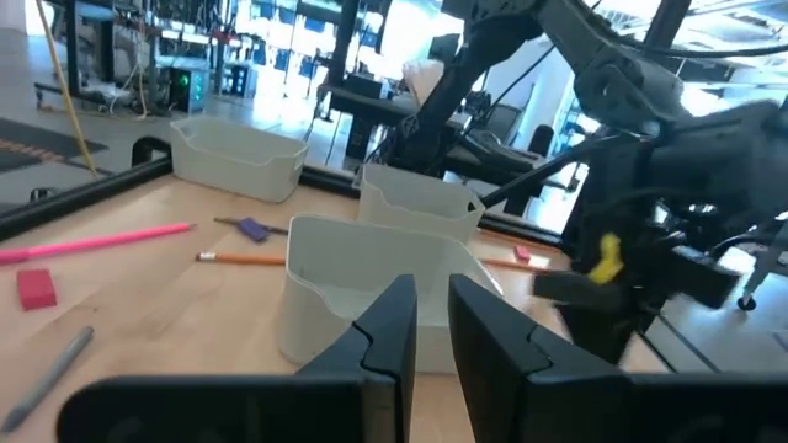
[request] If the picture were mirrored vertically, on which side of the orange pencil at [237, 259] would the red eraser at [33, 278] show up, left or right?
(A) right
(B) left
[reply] B
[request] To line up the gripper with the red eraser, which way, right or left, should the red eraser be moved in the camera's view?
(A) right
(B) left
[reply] A
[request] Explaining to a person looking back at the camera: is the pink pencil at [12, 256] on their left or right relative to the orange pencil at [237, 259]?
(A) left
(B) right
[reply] B
